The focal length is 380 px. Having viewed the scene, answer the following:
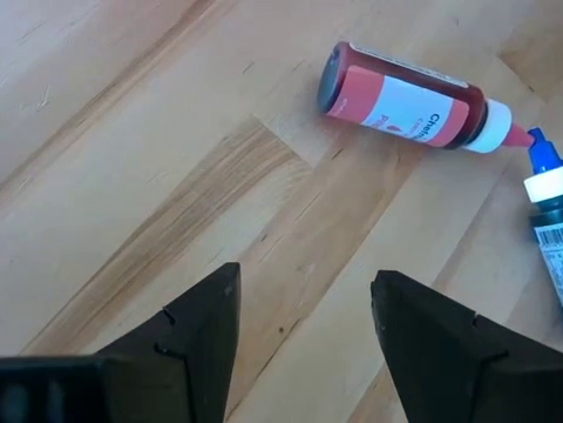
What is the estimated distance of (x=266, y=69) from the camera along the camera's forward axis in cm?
19.9

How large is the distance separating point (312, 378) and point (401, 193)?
0.10 meters

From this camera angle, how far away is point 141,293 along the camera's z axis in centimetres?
16.3

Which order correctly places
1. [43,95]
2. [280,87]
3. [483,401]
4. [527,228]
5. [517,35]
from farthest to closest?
1. [517,35]
2. [527,228]
3. [280,87]
4. [43,95]
5. [483,401]

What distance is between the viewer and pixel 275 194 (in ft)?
0.61

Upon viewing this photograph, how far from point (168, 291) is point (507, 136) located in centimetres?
18.9

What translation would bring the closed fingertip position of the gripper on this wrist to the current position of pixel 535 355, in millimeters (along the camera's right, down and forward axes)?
(33, 3, -48)

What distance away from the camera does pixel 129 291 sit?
0.16 metres

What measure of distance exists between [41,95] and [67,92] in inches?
0.43

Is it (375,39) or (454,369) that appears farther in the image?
(375,39)

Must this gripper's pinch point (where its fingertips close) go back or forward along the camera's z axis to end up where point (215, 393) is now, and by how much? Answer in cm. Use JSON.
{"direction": "back", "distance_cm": 3.4}

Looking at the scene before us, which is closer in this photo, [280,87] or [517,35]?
[280,87]

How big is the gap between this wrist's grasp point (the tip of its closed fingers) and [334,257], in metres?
0.08

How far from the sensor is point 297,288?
0.18 meters

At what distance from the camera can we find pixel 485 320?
0.07m

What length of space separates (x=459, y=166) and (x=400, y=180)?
0.04m

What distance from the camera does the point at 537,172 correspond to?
21.2cm

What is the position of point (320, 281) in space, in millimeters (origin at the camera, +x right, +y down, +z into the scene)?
(19, 34, 184)

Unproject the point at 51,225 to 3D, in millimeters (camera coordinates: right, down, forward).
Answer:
(-98, 6, 159)

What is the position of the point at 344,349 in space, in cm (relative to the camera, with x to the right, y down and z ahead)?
(3.0, 6.6, 18.1)

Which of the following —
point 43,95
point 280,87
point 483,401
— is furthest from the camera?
point 280,87

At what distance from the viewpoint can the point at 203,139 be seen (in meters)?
0.18

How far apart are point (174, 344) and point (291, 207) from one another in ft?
0.43

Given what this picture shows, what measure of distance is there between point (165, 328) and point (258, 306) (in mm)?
112

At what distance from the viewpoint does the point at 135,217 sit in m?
0.17

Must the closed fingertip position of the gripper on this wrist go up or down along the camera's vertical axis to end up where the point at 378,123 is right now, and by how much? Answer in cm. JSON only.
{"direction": "up", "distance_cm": 6.2}
